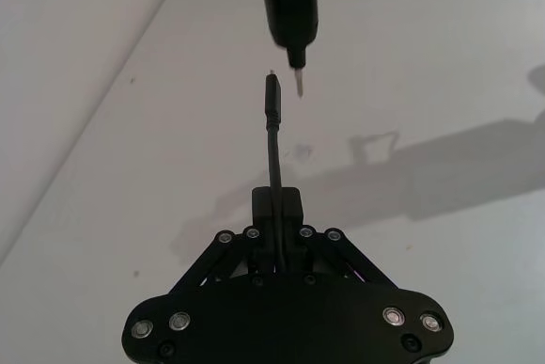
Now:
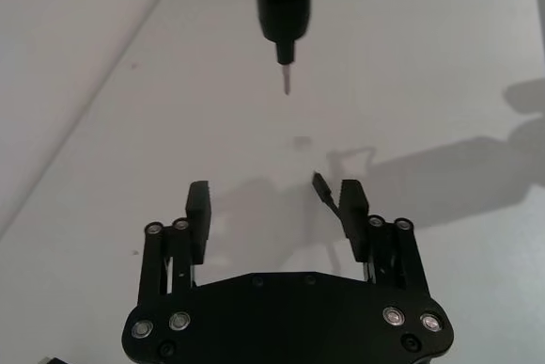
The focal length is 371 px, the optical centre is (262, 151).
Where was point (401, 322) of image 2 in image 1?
on the gripper
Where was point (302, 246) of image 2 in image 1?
hidden
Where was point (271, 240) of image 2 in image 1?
hidden
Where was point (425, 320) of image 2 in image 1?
on the gripper
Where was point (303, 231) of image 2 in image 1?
hidden
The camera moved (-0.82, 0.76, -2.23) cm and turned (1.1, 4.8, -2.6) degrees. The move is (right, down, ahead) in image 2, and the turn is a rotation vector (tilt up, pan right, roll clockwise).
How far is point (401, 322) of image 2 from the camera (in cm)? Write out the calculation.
Match in image 1: it moves with the camera, so can't triangulate
Depth ≈ 11.1 cm
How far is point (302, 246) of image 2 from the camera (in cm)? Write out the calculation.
Match in image 1: hidden, so can't triangulate
Depth ≈ 33.3 cm
